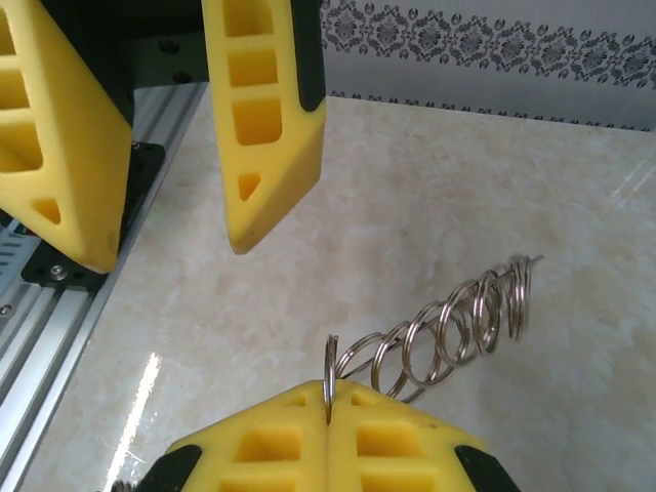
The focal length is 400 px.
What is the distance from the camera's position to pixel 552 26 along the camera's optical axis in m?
0.543

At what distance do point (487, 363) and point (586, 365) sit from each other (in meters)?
0.092

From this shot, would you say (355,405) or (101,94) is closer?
(355,405)

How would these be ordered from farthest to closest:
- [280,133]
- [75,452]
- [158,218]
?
[158,218] → [75,452] → [280,133]

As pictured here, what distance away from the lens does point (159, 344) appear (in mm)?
338

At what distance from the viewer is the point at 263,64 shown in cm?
9.2

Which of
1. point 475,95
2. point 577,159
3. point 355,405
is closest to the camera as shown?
point 355,405

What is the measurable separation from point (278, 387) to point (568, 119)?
63.1 centimetres

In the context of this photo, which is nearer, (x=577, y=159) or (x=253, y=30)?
(x=253, y=30)

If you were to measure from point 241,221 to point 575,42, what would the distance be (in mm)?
656

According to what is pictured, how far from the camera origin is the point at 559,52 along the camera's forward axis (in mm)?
570

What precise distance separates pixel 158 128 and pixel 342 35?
0.951 ft

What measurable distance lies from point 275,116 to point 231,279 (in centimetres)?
30.4

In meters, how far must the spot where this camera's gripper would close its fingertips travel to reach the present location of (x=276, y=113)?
0.069

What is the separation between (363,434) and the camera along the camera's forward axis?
0.233 feet

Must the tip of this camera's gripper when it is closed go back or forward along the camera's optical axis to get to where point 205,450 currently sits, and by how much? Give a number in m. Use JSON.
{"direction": "back", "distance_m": 0.030}

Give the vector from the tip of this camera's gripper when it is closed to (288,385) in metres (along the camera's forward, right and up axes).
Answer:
(0.233, -0.033, -0.074)

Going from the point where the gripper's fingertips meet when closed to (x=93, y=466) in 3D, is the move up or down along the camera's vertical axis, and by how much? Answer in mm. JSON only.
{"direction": "down", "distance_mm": 117}

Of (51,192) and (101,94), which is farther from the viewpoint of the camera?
(101,94)

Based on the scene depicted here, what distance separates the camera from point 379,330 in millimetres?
362

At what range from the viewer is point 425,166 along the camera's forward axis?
1.649 feet

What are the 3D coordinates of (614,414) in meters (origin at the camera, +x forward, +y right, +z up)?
(0.331, 0.237, -0.136)

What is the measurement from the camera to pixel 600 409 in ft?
1.093

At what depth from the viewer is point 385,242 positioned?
0.424 meters

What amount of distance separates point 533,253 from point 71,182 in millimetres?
441

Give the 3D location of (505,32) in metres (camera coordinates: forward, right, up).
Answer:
(0.554, 0.246, 0.303)

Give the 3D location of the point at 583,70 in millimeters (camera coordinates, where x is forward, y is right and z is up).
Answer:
(586, 376, 265)
